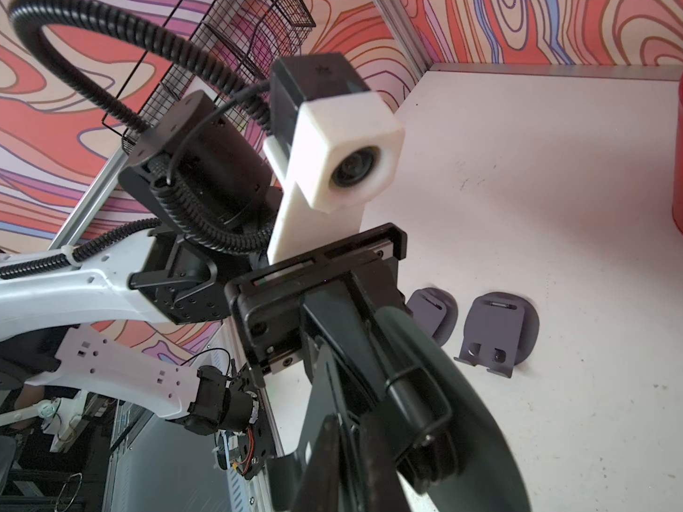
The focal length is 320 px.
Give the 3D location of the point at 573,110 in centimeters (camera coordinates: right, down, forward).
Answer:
(33.5, -19.6, 43.8)

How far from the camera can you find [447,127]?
60.1 cm

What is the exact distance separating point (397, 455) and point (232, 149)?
6.64 inches

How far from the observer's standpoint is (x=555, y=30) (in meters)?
0.474

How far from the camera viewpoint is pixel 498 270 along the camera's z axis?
1.344 feet

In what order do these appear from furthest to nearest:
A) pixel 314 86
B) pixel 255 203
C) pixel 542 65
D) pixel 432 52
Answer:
1. pixel 432 52
2. pixel 542 65
3. pixel 255 203
4. pixel 314 86

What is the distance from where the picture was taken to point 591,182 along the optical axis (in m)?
0.378

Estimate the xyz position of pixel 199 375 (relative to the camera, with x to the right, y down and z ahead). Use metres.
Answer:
(-0.229, 0.181, 0.523)

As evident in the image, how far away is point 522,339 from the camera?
35.1 centimetres

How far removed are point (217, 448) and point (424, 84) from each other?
841 millimetres

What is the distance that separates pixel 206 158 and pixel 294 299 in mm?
94

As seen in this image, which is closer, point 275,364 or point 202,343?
point 275,364

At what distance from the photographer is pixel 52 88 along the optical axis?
53.4 cm

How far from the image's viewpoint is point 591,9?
41.5cm

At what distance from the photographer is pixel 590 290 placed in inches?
12.99

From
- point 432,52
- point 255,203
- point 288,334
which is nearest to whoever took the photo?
point 288,334

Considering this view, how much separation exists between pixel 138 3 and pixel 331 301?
2.121 ft

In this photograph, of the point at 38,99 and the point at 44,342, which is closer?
the point at 44,342

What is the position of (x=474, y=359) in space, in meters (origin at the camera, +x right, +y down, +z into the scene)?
(0.155, 0.113, 0.363)

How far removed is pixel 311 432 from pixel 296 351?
0.062 meters

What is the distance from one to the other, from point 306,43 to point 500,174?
48.7 cm

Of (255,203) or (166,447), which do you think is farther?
(166,447)

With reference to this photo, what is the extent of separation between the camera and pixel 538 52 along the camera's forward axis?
52.2 cm
